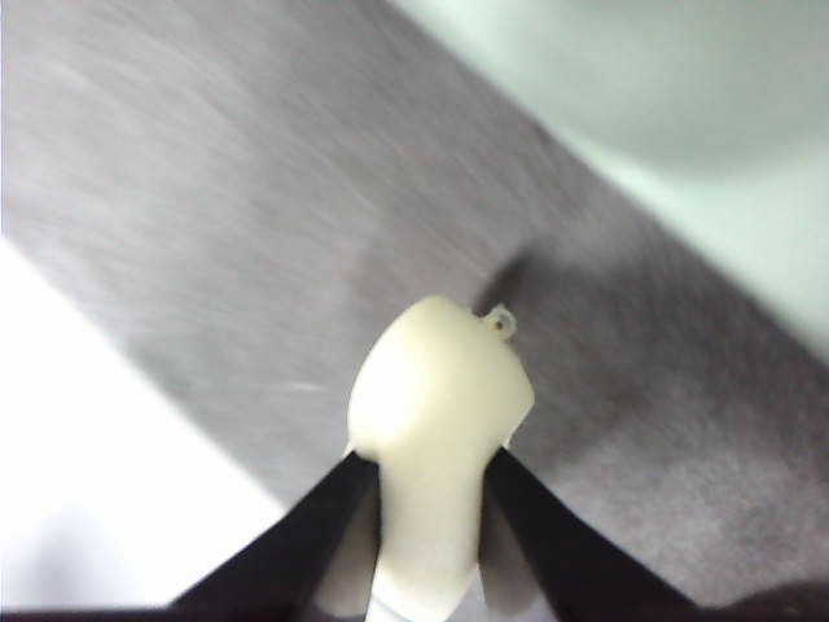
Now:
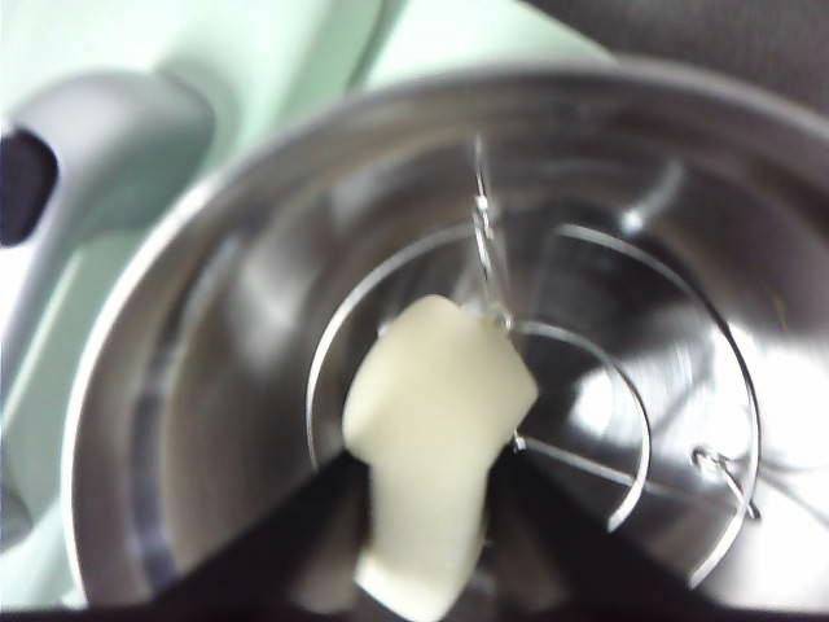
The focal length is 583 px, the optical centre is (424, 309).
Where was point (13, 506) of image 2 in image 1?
out of view
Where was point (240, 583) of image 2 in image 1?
on the gripper
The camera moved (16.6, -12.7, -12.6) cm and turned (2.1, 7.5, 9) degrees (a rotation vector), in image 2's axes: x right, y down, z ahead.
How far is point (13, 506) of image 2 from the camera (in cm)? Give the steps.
In image 1: out of view, so can't triangulate
Depth by eye ≈ 16.2 cm
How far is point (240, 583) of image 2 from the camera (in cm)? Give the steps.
In image 1: it moves with the camera, so can't triangulate
Depth by eye ≈ 7.1 cm
